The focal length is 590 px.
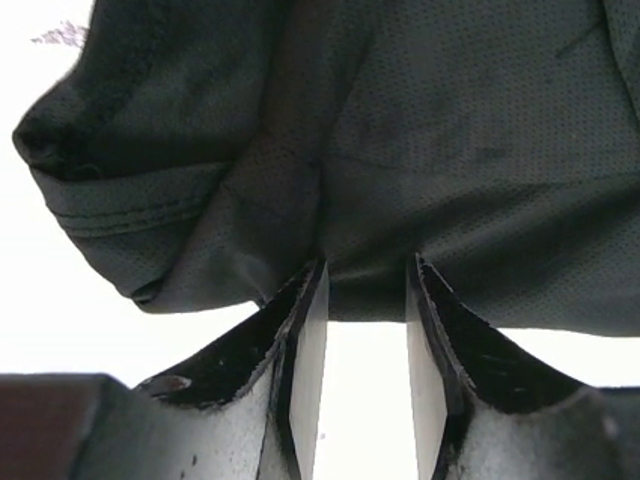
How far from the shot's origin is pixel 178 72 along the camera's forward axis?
0.12 meters

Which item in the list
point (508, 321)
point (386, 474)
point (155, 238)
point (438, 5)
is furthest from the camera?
point (386, 474)

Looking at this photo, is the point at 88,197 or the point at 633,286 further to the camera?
the point at 633,286

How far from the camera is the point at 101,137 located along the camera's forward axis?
0.13 meters

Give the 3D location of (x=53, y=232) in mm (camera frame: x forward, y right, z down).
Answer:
(152, -66, -2)

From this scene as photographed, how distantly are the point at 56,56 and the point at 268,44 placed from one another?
0.141ft

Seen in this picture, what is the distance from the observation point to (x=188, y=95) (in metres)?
0.12

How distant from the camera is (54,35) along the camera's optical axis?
0.12m

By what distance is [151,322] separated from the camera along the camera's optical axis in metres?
0.17

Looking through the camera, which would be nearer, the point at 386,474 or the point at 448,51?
the point at 448,51

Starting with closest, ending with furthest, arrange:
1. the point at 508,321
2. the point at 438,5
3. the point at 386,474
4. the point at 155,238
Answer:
the point at 438,5, the point at 155,238, the point at 508,321, the point at 386,474

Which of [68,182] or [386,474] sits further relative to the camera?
[386,474]

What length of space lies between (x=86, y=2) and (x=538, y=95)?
0.09 meters

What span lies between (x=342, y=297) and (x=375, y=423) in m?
0.07

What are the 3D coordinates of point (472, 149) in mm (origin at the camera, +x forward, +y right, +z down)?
(127, 34, -20)

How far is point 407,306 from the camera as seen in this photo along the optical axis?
15.3 cm

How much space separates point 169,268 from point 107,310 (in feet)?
0.13

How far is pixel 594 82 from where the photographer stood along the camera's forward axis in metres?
0.11

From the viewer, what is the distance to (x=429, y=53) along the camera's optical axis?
11.3cm

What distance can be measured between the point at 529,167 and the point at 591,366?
102 mm

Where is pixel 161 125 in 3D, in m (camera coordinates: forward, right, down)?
(0.126, -0.033, -0.024)

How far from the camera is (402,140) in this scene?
126 millimetres
